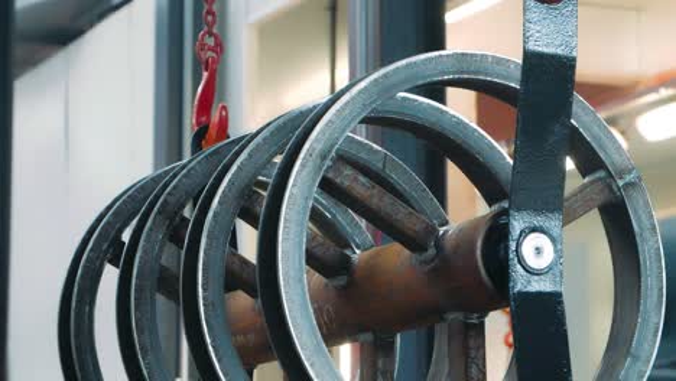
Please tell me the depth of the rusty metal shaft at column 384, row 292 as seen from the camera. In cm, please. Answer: 287.6 cm
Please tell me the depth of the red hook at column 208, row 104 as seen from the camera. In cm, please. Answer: 372.9 cm
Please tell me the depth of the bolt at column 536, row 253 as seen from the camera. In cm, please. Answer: 261.1 cm
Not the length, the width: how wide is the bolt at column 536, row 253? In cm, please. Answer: 5.1 cm
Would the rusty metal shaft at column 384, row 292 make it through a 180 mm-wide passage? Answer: yep
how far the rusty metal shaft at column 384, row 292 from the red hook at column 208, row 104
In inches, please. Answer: 37.5 in
